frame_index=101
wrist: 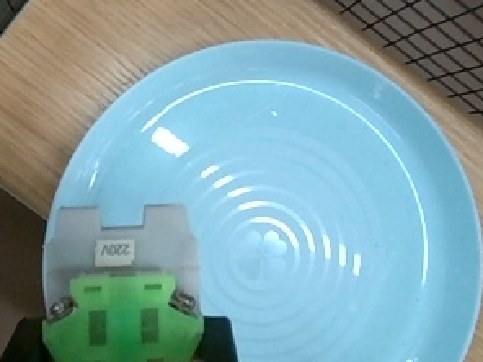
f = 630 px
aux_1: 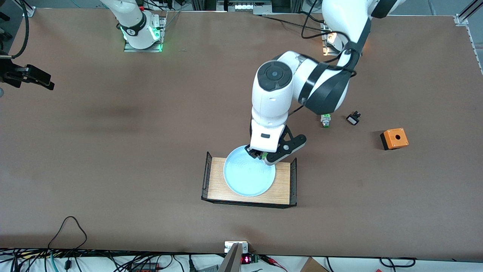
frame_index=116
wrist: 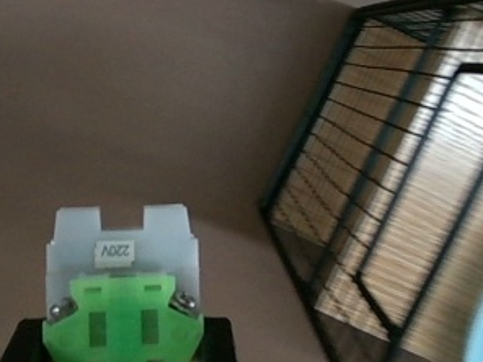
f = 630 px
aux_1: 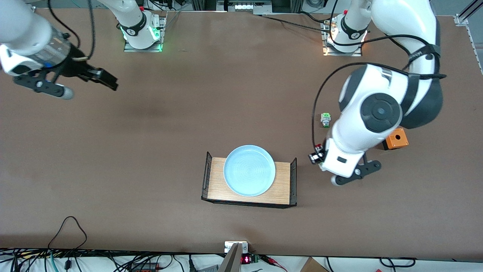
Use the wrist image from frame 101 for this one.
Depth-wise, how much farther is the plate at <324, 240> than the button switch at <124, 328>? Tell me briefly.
About 0.146 m further away.
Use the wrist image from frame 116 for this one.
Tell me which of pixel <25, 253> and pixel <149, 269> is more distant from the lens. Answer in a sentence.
That's pixel <25, 253>.
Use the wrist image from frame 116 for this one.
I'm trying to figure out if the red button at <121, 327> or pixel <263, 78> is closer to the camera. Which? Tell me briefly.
Should be the red button at <121, 327>.
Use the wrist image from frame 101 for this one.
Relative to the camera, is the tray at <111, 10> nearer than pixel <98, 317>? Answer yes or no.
No
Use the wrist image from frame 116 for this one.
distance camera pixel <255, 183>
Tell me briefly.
Roughly 0.454 m.
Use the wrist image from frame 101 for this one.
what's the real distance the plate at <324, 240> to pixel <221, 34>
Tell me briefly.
Somewhere around 0.103 m.
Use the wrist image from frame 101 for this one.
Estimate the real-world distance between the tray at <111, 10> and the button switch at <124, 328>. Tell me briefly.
Close to 0.167 m.
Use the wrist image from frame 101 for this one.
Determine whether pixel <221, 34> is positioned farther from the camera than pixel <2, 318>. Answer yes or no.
No
